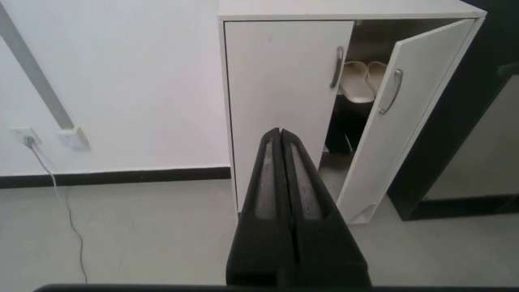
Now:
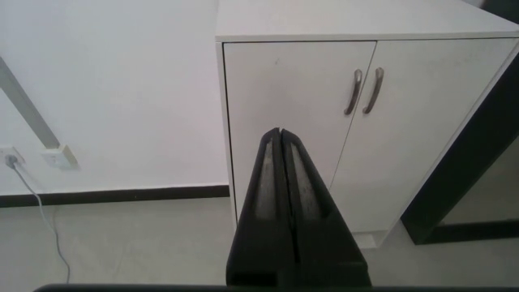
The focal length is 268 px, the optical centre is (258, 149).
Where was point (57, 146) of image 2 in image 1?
[72, 127]
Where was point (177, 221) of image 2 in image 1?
[181, 199]
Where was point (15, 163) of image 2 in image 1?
[33, 144]
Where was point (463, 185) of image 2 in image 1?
[441, 159]
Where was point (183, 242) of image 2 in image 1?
[187, 218]
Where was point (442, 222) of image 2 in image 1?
[425, 197]
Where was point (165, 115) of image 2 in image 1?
[170, 98]
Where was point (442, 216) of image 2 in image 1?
[424, 191]
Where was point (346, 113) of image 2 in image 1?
[331, 87]
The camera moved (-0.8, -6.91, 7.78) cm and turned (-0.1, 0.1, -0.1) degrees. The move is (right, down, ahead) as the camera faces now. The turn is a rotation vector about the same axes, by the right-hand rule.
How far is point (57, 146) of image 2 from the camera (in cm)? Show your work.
Same point in image 1: (72, 127)
Lens distortion: small
Without the rotation = (72, 127) rotated by (0.1, -0.1, 0.1) degrees = (71, 126)
Shift in y = 126 - 146 = -20 px
Pixels from centre = 126 - 149 = -23 px
Depth = (focal length * move down - pixels from centre * move ahead) / shift = (268 * (-6.91) - (-23) * 7.78) / (-20) = (-1851.88 - (-178.94)) / (-20) = -1672.94 / (-20) = 83.6 cm
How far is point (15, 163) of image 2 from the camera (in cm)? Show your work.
Same point in image 1: (33, 144)
Lens distortion: small
Without the rotation = (33, 144) rotated by (0.1, -0.1, 0.1) degrees = (32, 143)
Shift in y = 143 - 163 = -20 px
Pixels from centre = 143 - 149 = -6 px
Depth = (focal length * move down - pixels from centre * move ahead) / shift = (268 * (-6.91) - (-6) * 7.78) / (-20) = (-1851.88 - (-46.68)) / (-20) = -1805.2 / (-20) = 90.3 cm
